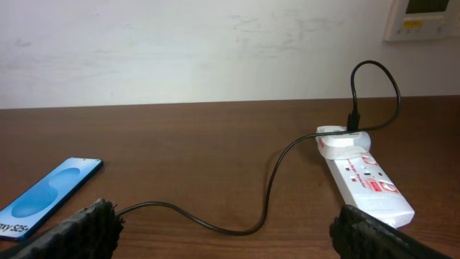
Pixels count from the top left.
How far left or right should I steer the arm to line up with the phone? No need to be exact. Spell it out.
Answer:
Left: twenty-seven centimetres
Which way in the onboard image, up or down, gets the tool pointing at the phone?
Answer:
Down
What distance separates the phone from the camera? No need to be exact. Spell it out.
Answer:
Thirty-one centimetres
